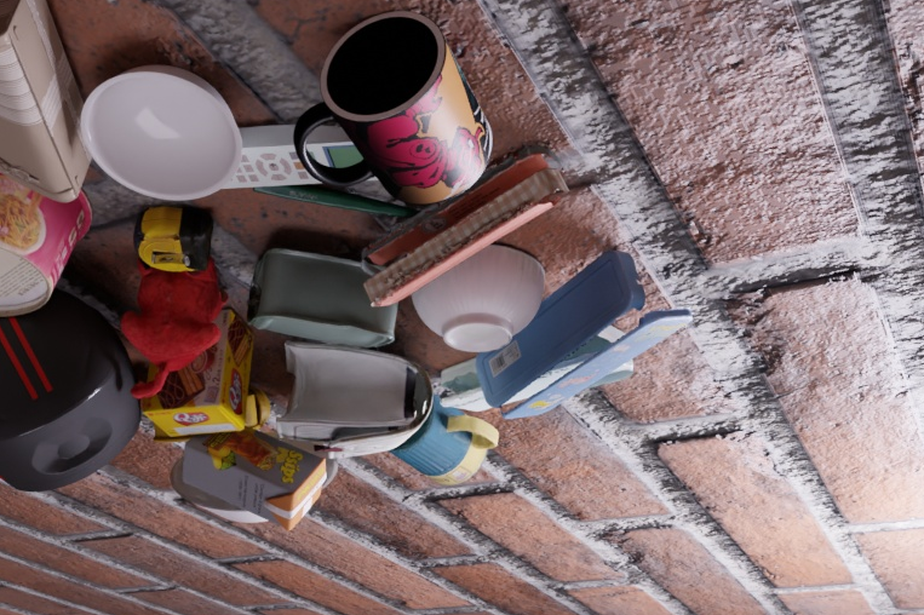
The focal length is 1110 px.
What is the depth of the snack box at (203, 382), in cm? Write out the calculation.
Opposite edges: (225, 308), (225, 432)
Actual size ≈ 11.9 cm
Apparent size = 432 - 308 = 124 px
Depth = focal length · actual size / apparent size = 1110 · 11.9 / 124 = 106.5 cm
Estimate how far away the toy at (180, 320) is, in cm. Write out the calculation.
Opposite edges: (142, 263), (142, 399)
Actual size ≈ 11.9 cm
Apparent size = 399 - 263 = 136 px
Depth = focal length · actual size / apparent size = 1110 · 11.9 / 136 = 97.1 cm
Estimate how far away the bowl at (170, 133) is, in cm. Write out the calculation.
Opposite edges: (80, 135), (241, 136)
Actual size ≈ 11.0 cm
Apparent size = √((241 - 80)² + (136 - 135)²) = 161 px
Depth = focal length · actual size / apparent size = 1110 · 11.0 / 161 = 75.8 cm
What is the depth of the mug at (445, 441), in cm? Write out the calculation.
Opposite edges: (480, 418), (432, 481)
Actual size ≈ 8.5 cm
Apparent size = √((480 - 432)² + (481 - 418)²) = 79 px
Depth = focal length · actual size / apparent size = 1110 · 8.5 / 79 = 119.4 cm
